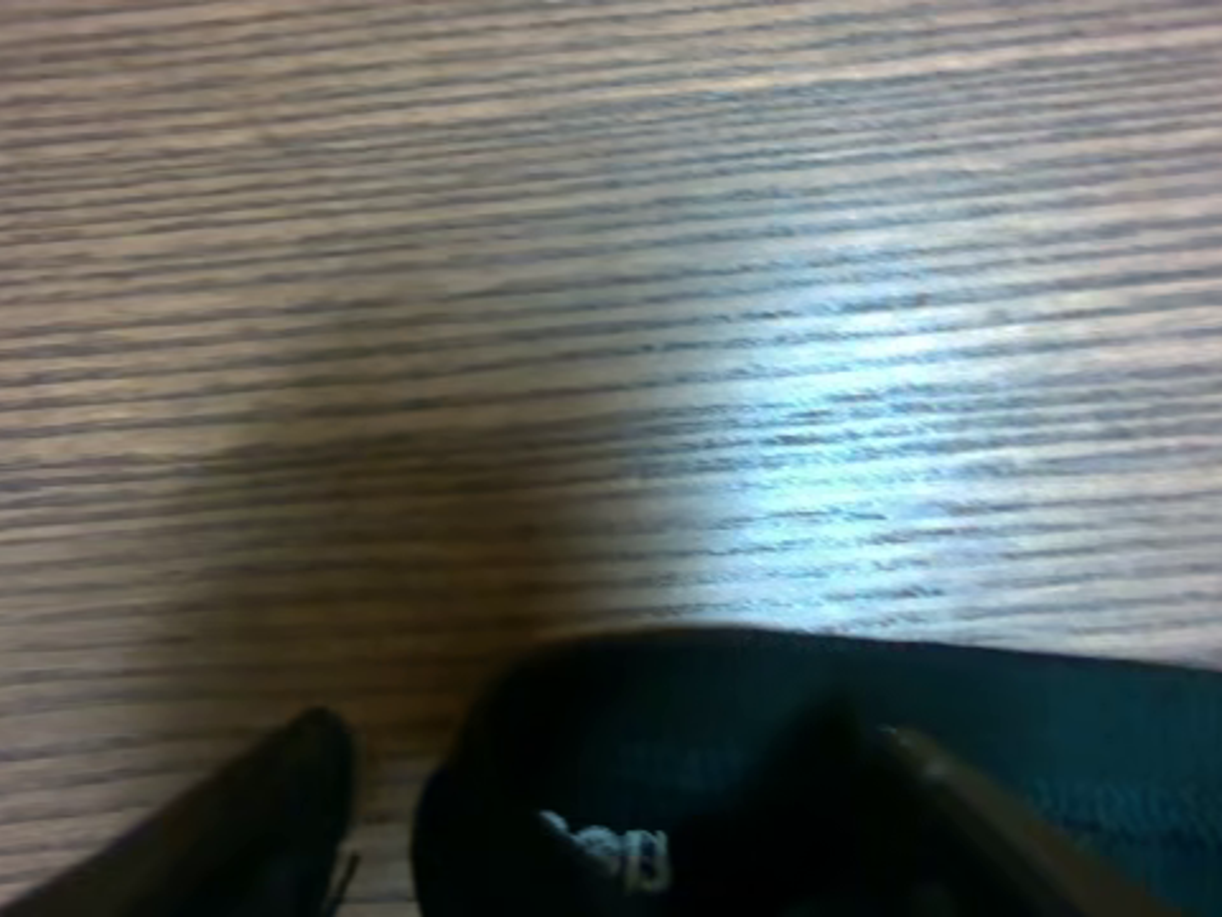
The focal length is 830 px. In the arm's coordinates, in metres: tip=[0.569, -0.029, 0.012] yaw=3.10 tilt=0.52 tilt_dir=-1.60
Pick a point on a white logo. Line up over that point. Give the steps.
White logo: at (630, 854)
Spot straight below the gripper: (607, 733)
Error right in the picture: about 0.003 m
Error up in the picture: about -0.015 m
Picture right, in the arm's axes = (cos(yaw), sin(yaw)) = (cos(3.10), sin(3.10)) = (-0.999, 0.042)
Picture up, in the arm's axes = (-sin(yaw), cos(yaw)) = (-0.042, -0.999)
Move = error right * picture right + error up * picture up = 0.003 * (-0.999, 0.042) + (-0.015) * (-0.042, -0.999) = (-0.002, 0.015) m
Goal = tip + move = (0.569, -0.029) + (-0.002, 0.015) = (0.567, -0.014) m
Distance to move = sqrt((-0.002)^2 + 0.015^2) = 0.015 m
Lined up before the move (within 0.02 m)? 0.015 < 0.02, so yes
